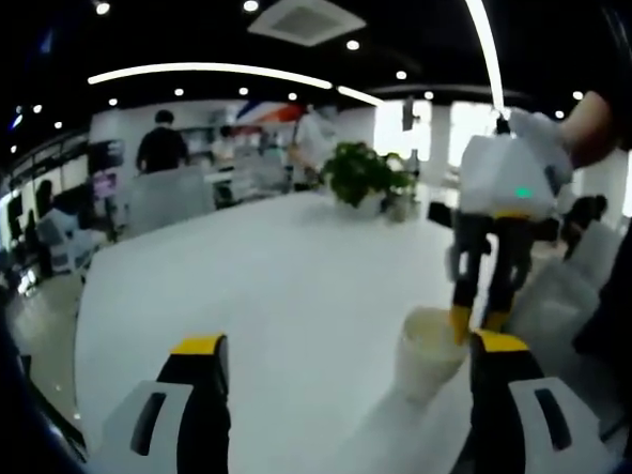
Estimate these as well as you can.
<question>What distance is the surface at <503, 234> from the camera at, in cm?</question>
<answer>14.5 cm</answer>
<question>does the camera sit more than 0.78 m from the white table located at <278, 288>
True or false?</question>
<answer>false</answer>
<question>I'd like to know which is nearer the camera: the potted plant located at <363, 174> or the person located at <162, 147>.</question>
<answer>the potted plant</answer>
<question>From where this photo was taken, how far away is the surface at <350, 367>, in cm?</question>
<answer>27.6 cm</answer>
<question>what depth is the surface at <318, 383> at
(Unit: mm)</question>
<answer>254 mm</answer>
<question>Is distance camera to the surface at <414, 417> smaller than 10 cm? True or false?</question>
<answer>false</answer>
